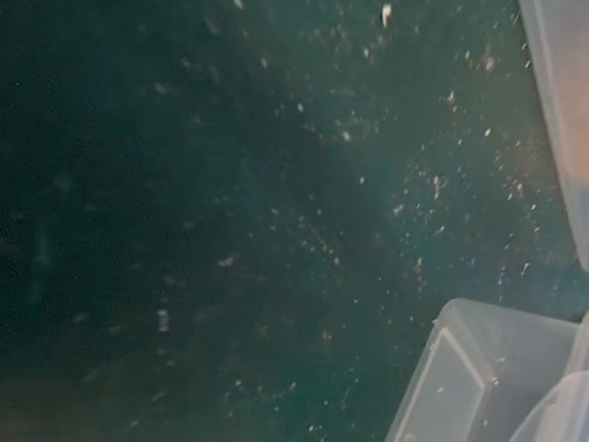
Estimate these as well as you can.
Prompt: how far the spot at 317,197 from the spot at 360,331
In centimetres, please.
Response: 3.7 cm

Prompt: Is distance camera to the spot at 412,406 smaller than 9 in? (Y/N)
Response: Y

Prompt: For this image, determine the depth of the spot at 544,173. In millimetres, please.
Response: 207 mm

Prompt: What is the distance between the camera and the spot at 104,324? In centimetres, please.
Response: 8.1 cm

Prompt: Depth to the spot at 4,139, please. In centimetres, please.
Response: 6.8 cm

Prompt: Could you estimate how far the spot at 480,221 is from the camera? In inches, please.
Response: 6.7 in

